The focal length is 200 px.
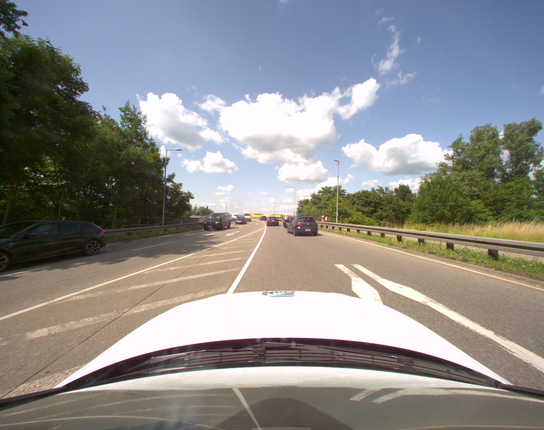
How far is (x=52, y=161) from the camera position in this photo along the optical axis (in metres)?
10.9

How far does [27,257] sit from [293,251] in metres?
8.75

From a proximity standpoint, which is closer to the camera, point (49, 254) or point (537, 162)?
point (49, 254)

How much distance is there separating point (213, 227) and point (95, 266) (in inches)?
625

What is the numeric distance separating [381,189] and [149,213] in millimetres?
49526

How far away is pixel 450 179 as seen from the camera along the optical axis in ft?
132

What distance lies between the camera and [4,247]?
5.86m

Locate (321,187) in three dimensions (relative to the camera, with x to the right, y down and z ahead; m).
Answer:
(11.39, -6.59, 51.00)

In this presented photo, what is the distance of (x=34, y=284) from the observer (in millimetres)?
4762

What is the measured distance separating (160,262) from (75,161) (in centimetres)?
909

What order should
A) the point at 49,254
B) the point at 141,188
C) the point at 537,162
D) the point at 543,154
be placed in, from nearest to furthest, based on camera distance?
the point at 49,254, the point at 141,188, the point at 537,162, the point at 543,154

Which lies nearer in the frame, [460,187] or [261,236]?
[261,236]

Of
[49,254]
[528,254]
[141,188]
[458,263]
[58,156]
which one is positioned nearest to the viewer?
[528,254]

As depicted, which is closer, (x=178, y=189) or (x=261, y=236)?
(x=261, y=236)

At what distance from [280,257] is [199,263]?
275 centimetres

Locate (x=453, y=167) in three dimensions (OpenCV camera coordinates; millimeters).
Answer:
(44215, -11484, 50796)

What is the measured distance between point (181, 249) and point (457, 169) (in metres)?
67.3

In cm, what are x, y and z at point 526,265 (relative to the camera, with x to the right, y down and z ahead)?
(626, 127, 509)

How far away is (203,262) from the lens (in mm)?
6741

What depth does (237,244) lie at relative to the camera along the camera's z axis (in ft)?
35.9

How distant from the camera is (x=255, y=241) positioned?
39.9ft

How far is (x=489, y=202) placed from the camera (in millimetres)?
39254

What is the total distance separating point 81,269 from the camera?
615 centimetres
